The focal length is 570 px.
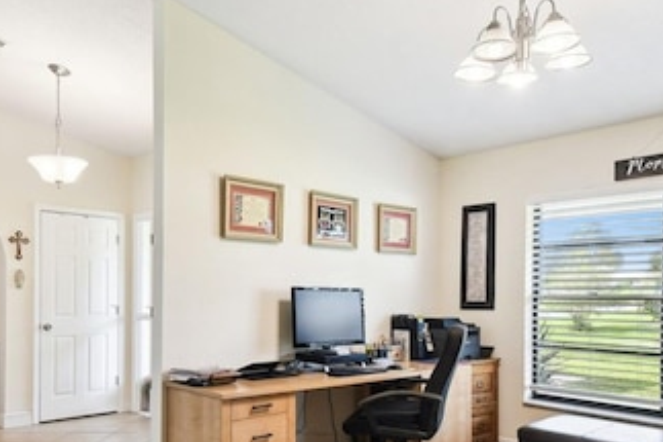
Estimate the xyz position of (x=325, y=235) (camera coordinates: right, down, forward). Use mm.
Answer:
(-48, 119, 3928)

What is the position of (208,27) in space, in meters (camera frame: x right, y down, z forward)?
(-0.71, -1.07, 3.39)

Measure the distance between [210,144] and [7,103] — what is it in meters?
2.70

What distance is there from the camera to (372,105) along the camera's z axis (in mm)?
4199

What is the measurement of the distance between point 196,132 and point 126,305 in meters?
3.04

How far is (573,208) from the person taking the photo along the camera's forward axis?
13.7 ft

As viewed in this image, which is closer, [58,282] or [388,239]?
[388,239]

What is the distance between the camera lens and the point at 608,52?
3217mm

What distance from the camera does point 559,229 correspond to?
167 inches

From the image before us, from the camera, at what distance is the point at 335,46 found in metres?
3.52

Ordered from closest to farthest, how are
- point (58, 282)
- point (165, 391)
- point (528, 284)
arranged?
point (165, 391)
point (528, 284)
point (58, 282)

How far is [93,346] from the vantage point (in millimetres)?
5404

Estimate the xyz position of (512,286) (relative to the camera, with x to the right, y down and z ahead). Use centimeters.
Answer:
(138, 52, 434)

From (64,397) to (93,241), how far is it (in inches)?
60.1

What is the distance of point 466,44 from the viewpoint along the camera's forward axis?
330 cm

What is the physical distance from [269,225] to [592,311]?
236 cm

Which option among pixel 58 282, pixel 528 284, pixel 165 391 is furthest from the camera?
pixel 58 282

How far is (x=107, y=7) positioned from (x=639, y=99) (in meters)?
3.19

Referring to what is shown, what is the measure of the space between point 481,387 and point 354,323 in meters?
1.15

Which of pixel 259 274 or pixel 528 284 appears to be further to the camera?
pixel 528 284

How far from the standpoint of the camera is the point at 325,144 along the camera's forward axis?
13.2 feet

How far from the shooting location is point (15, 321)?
496cm

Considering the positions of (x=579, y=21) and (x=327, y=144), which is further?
(x=327, y=144)
